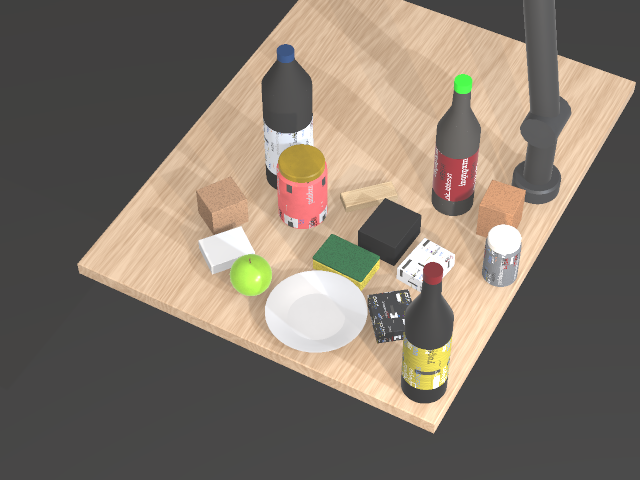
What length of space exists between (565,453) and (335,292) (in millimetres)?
1074

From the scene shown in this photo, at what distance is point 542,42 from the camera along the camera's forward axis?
94.19 inches

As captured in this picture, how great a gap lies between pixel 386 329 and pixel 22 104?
197.5 cm

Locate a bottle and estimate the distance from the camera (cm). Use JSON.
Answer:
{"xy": [456, 153], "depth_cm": 251.3}

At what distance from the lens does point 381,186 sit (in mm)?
2662

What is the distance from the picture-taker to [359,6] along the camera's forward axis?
3.00 m

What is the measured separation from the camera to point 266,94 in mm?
2510

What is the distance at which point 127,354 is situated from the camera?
3.55 m

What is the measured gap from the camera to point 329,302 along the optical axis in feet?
8.24

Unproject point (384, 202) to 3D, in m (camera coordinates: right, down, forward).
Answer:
(0.114, -0.066, 2.594)

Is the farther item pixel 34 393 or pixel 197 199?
pixel 34 393

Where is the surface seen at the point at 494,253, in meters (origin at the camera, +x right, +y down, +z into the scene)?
(0.294, 0.023, 2.470)

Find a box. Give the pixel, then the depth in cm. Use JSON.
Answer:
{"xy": [500, 207], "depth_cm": 254.4}

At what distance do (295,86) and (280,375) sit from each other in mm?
1170

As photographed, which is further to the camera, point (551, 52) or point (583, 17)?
point (583, 17)

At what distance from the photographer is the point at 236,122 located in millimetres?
2794

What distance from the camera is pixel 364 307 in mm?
2484

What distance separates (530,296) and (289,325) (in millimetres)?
1304

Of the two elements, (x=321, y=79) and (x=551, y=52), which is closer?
(x=551, y=52)
